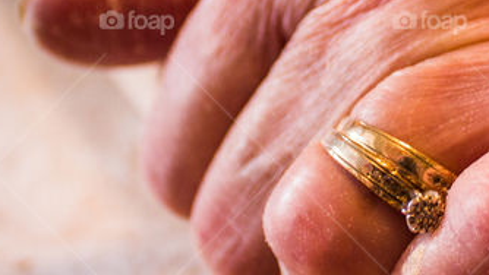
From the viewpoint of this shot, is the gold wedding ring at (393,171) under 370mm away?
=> Yes
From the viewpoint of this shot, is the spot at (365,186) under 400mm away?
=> Yes
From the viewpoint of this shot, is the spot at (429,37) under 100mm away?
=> No
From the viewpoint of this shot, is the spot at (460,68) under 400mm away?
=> Yes
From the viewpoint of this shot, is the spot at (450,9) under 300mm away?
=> Yes
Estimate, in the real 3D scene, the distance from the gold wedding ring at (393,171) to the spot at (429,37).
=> 1.0in
